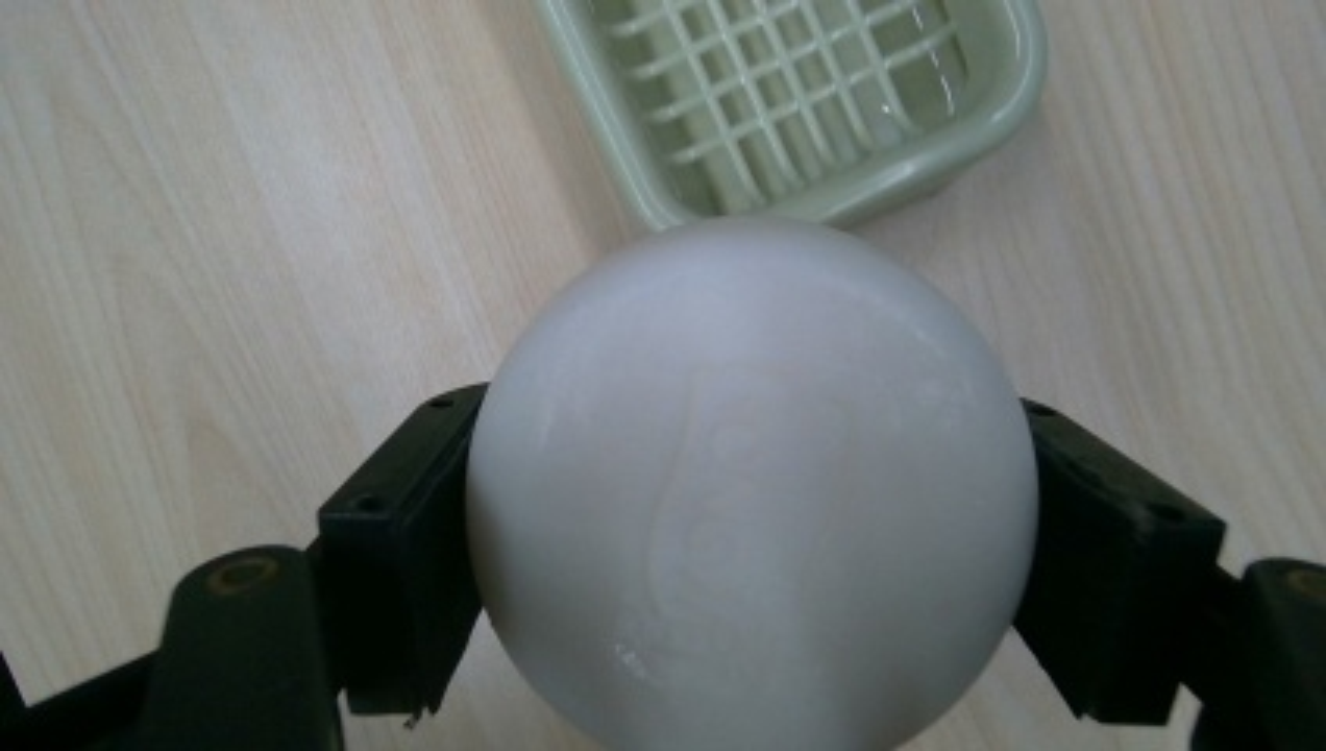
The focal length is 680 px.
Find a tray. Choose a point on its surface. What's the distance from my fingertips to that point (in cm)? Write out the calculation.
Where the fingertips would meet: at (715, 427), depth ≈ 11.2 cm
Tray: at (814, 95), depth ≈ 14.8 cm
Ahead = object depth - fingertip depth = 14.8 - 11.2 = 3.6 cm
Right of the fingertips ≈ 2.5 cm
Down from the fingertips ≈ -7.0 cm
Total distance = √(ahead² + right² + down²) = √(3.6² + 2.5² + (-7.0)²) = 8.3 cm
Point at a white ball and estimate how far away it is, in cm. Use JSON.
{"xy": [752, 483], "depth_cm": 6.5}
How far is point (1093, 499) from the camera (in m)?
0.070
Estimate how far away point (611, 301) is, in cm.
6.8
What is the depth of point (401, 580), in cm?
6.6
